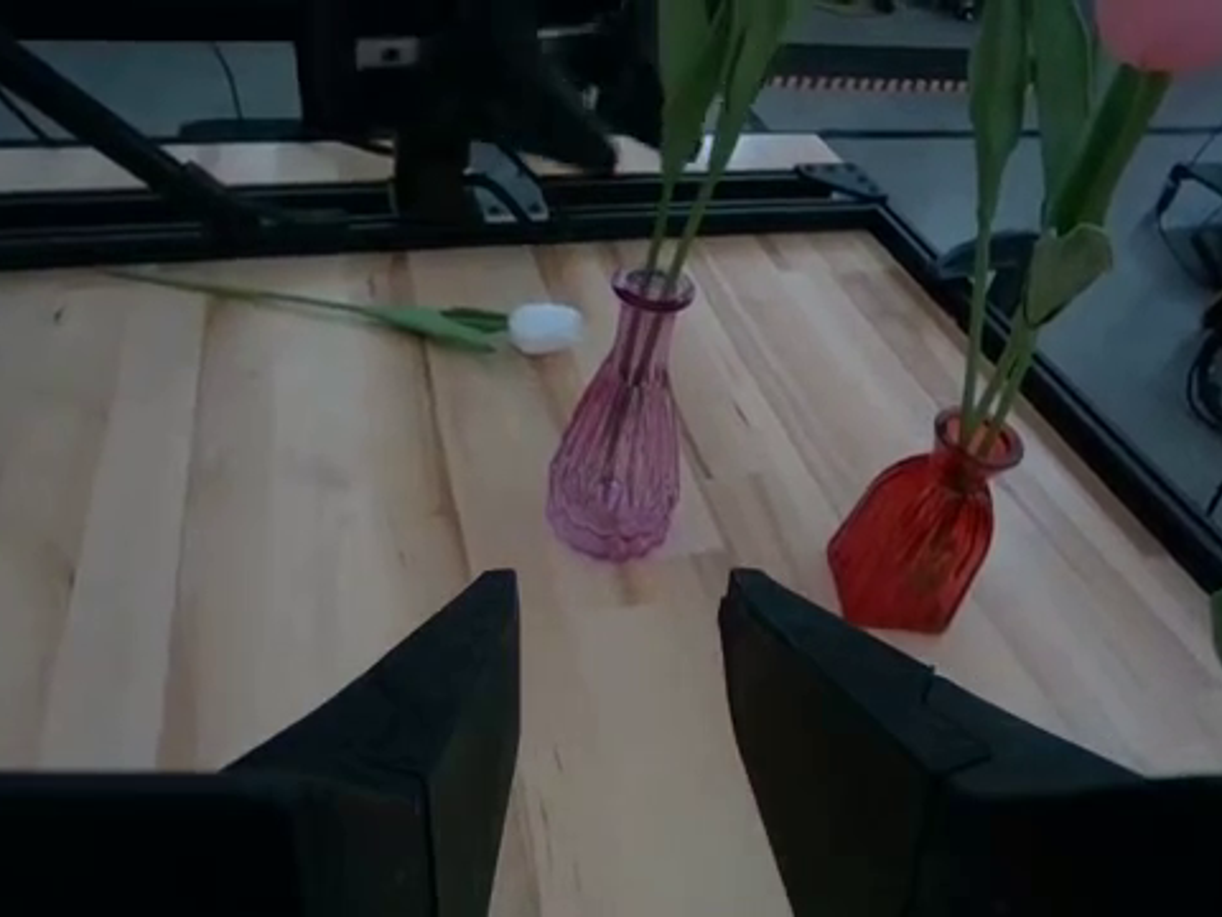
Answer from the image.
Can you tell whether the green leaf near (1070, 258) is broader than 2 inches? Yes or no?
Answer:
no
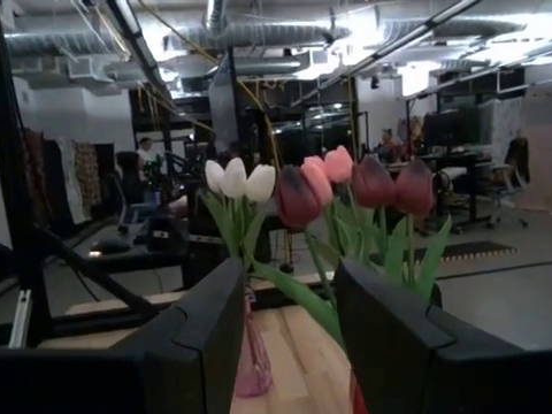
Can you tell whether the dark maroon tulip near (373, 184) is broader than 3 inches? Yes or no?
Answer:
no
